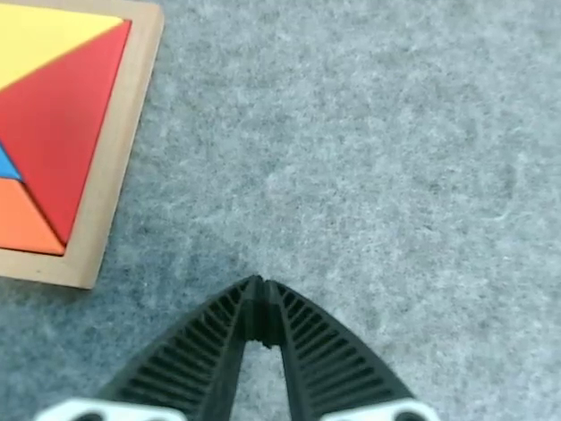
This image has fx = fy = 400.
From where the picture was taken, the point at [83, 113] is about 6.2 inches away.
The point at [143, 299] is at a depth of 5.8 inches.
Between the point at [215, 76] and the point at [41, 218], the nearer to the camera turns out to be the point at [41, 218].
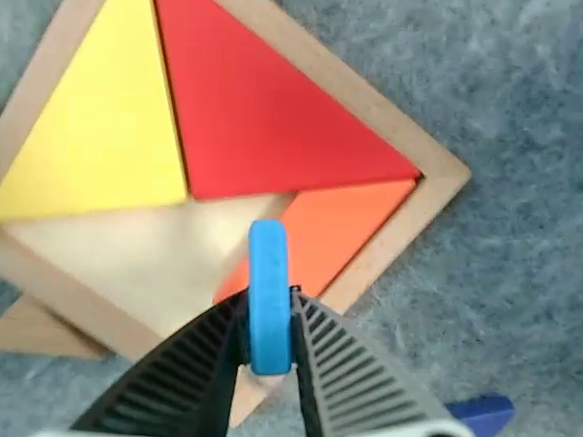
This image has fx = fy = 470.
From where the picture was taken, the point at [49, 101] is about 5.5 inches away.
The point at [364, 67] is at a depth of 5.5 inches.
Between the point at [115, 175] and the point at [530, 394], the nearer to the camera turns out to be the point at [115, 175].
